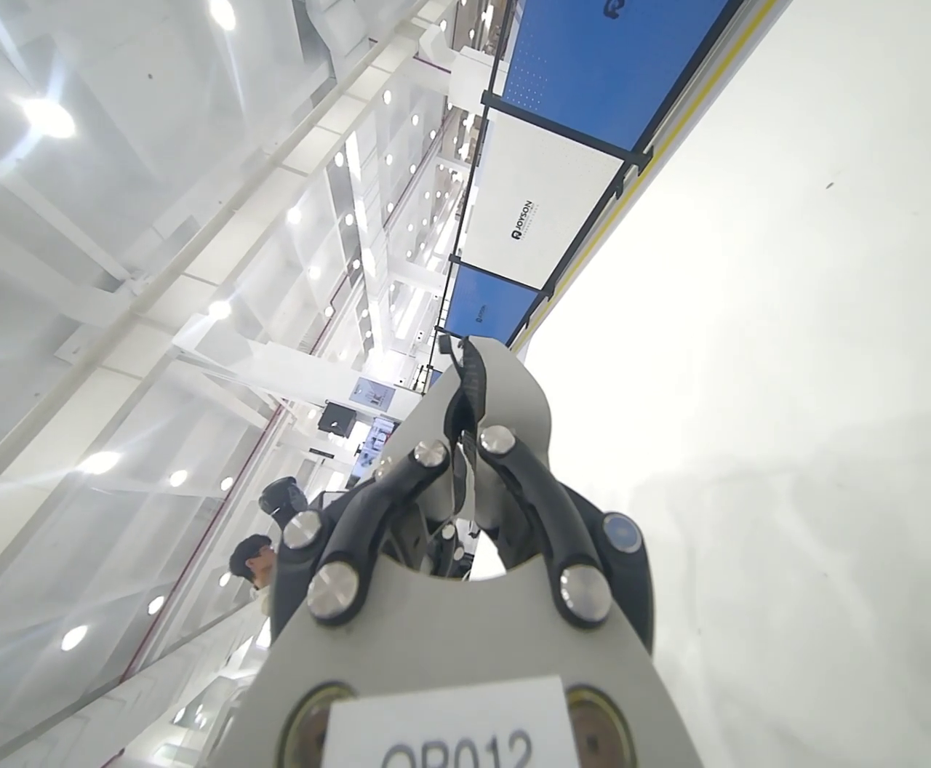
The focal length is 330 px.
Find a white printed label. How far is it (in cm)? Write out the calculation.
Pixel: (515, 724)
Edges: (329, 722), (569, 722)
Size in pixels = 569 − 329 = 240 px
True size ≈ 3.5 cm
Distance = focal length × true size / size in pixels = 330 × 3.5 / 240 = 4.8 cm
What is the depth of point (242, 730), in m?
0.047
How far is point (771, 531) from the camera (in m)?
0.146
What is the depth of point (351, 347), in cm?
626.0
